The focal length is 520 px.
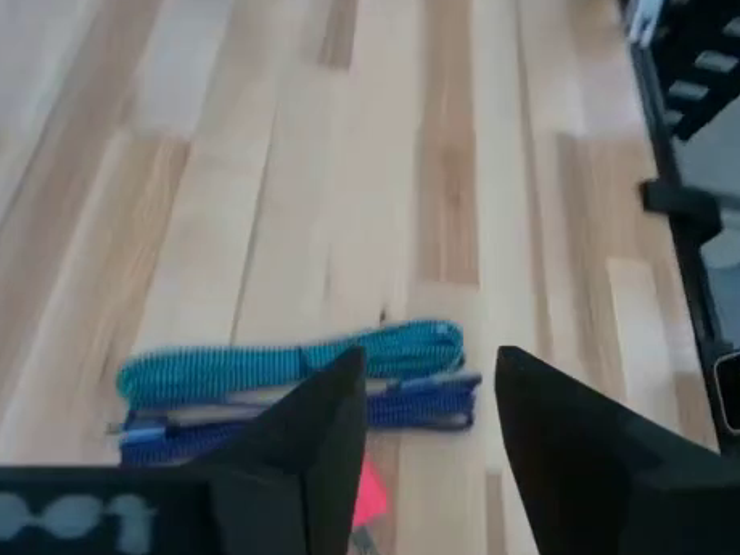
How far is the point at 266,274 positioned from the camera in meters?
0.286

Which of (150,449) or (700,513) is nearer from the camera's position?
(700,513)

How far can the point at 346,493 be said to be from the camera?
8.1 cm

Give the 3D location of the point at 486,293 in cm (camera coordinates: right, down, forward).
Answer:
(6.9, 1.0, 30.6)

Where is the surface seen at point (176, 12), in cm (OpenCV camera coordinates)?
(-13.2, -18.1, 35.8)

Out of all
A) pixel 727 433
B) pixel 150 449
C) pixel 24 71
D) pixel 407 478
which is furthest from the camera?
pixel 24 71

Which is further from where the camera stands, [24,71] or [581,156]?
[581,156]

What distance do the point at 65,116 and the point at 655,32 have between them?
0.579 m

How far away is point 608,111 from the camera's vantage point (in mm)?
400

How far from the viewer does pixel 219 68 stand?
34.4 cm

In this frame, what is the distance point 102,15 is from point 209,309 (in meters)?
0.222

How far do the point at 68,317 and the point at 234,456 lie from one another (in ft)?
0.767

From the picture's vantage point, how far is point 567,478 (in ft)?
0.242

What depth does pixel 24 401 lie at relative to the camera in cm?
23.7

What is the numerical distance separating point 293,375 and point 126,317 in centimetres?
8.9

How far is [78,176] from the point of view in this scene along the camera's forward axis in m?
0.291

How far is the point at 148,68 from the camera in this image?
33.3cm

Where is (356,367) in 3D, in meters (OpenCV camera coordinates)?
(-0.002, 0.016, 0.094)

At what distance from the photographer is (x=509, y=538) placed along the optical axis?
249 millimetres

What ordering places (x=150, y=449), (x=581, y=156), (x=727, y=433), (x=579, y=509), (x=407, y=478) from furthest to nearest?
(x=581, y=156)
(x=727, y=433)
(x=407, y=478)
(x=150, y=449)
(x=579, y=509)

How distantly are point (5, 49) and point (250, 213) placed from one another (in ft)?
0.599

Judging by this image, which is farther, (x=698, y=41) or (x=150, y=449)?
(x=698, y=41)

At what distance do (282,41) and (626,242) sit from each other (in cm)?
27.4
